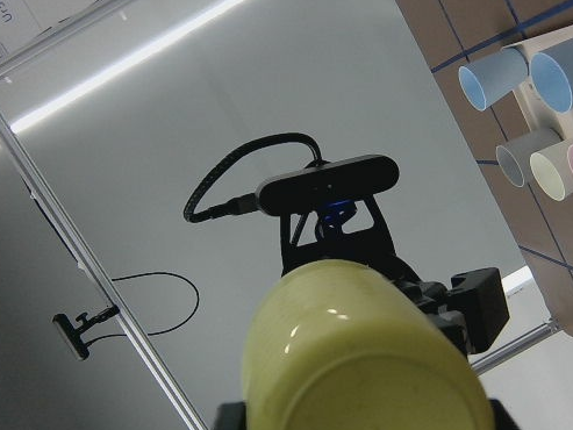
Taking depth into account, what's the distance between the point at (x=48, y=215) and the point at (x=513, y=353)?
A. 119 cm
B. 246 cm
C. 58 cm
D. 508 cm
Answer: A
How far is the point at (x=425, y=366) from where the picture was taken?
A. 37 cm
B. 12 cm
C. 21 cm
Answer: B
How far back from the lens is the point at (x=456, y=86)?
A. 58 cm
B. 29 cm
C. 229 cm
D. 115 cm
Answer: D
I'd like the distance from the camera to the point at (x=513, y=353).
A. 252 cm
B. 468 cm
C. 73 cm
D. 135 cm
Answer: D
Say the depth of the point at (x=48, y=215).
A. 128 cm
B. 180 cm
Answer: A
